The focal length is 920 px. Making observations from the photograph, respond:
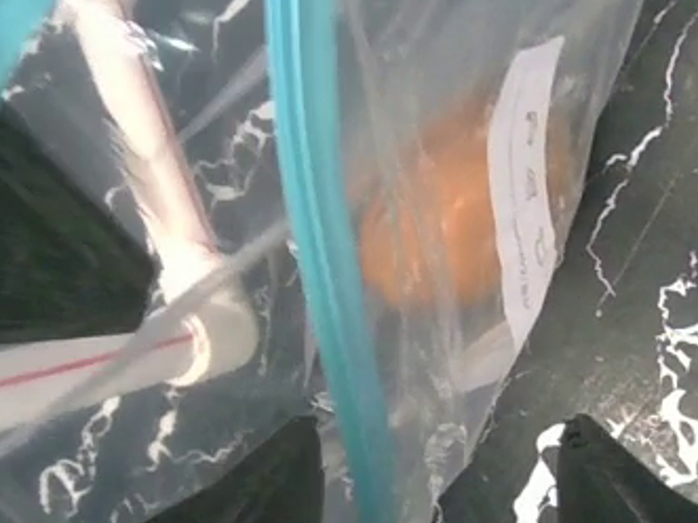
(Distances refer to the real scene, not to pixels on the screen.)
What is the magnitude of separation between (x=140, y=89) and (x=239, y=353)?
0.123m

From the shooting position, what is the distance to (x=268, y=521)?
11.7 centimetres

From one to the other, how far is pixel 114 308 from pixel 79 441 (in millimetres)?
326

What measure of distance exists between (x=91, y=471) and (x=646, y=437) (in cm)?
28.1

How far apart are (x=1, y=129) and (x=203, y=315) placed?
0.792ft

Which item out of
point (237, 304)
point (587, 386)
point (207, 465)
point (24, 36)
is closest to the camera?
point (24, 36)

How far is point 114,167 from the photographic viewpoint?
0.417 meters

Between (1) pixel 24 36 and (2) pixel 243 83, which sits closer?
(1) pixel 24 36

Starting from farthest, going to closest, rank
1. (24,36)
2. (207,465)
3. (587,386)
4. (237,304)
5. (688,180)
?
(207,465)
(237,304)
(587,386)
(688,180)
(24,36)

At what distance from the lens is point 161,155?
412 mm

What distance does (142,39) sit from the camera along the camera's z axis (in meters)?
0.421

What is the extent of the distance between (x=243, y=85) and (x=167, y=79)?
36mm

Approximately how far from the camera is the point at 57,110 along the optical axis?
1.407 ft

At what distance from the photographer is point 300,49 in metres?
0.121

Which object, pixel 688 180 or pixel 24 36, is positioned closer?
pixel 24 36

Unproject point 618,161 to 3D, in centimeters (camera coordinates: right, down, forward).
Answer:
(10.2, -3.8, 33.7)

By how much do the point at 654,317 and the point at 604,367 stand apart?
28 mm

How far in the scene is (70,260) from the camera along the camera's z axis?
0.165 meters

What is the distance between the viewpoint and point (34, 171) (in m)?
0.156

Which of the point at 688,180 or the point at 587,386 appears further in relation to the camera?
the point at 587,386

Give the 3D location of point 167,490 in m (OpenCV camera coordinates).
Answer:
(-0.087, 0.112, 0.451)

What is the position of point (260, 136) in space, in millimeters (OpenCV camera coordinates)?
(-38, -54, 411)

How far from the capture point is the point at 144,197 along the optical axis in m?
0.412
